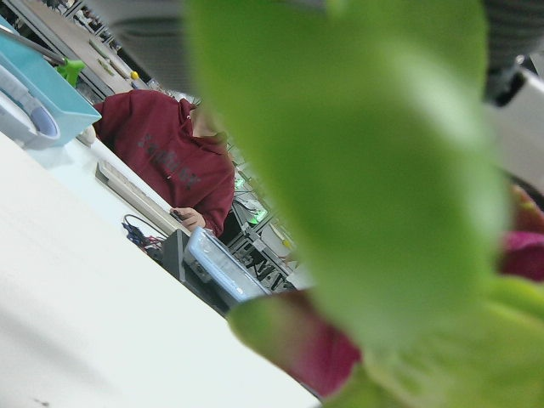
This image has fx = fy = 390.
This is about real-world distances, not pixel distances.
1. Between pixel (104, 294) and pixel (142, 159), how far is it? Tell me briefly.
About 39.6 inches.
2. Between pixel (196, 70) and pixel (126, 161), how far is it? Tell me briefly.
About 51.6 inches.
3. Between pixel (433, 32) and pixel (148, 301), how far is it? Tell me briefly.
About 17.0 inches.
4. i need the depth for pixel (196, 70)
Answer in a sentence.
I'd estimate 3.7 inches.
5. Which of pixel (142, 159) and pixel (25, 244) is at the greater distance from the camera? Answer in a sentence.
Pixel (142, 159) is more distant.
